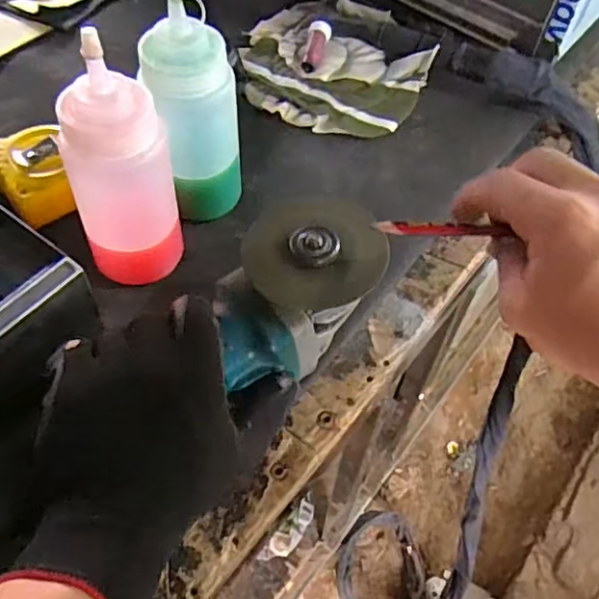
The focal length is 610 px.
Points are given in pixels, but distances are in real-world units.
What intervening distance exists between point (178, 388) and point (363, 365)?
0.525 feet

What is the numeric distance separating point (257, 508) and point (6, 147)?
1.114 ft

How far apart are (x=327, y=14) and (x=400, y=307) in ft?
1.109

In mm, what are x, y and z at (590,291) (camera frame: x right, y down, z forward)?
(124, -3, 258)

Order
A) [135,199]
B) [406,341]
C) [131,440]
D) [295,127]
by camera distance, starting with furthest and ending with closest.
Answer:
[295,127] > [406,341] > [135,199] > [131,440]

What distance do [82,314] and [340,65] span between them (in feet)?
1.205

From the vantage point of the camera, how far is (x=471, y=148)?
0.542 meters

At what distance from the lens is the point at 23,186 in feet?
1.505

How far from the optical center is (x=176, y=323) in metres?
0.341

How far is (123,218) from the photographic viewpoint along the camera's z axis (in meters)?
0.397

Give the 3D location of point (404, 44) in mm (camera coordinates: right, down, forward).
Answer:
(105, -254, 604)

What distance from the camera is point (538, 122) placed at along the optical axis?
22.89 inches

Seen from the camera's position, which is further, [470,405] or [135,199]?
[470,405]

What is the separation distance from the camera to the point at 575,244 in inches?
10.13

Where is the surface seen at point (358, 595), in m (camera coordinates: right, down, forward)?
(0.110, 0.548, 1.122)

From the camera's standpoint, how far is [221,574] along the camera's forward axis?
35.6 cm

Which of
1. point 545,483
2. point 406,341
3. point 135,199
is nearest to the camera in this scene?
point 135,199

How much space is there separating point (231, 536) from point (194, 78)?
0.953 feet

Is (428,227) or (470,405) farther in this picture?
(470,405)

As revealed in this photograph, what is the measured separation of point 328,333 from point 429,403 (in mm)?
853

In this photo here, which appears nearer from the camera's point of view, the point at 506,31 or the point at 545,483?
the point at 506,31

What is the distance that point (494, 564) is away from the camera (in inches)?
45.12

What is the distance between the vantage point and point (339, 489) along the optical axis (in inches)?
40.19
